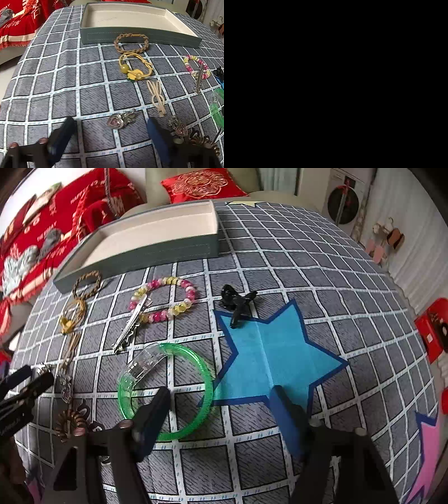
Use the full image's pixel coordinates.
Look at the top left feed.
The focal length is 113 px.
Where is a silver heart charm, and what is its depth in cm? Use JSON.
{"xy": [118, 121], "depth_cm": 12.2}
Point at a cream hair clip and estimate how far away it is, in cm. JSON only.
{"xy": [157, 98], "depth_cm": 13.8}
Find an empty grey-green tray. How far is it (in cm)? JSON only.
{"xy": [127, 37], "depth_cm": 19.7}
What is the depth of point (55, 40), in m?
0.21
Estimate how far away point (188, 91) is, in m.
0.15
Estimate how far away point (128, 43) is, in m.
0.21
